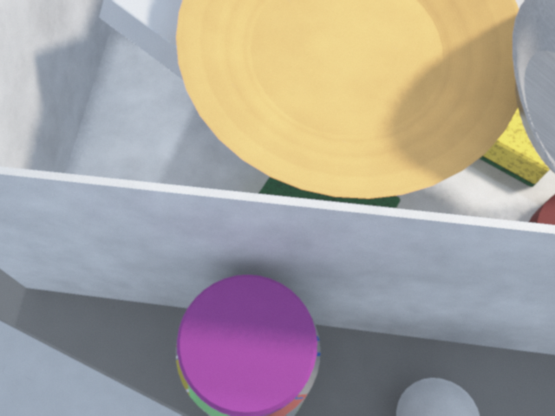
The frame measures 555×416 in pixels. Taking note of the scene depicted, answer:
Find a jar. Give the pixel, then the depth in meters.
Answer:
(247,348), 0.295 meters

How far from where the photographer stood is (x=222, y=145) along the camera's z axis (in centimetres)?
52.0

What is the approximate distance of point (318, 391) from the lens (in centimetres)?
42.8

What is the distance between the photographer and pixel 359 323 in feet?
1.42

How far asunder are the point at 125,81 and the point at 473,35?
338mm

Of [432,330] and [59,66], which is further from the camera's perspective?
[59,66]

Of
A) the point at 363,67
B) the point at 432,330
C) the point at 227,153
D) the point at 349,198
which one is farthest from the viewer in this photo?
the point at 227,153

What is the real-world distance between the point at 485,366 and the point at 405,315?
0.10 m

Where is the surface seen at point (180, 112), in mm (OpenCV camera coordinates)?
(-96, -96, 536)

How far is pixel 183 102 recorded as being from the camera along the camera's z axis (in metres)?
0.54

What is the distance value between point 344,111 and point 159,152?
0.721 ft

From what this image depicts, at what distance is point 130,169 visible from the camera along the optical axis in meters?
0.51

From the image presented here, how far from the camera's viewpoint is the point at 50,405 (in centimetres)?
100.2

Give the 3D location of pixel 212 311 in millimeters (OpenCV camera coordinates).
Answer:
(-37, 58, 303)

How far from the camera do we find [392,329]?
0.44 metres

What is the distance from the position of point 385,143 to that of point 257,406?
7.09 inches

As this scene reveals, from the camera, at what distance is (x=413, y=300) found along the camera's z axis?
0.36 m

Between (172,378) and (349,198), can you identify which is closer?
(172,378)
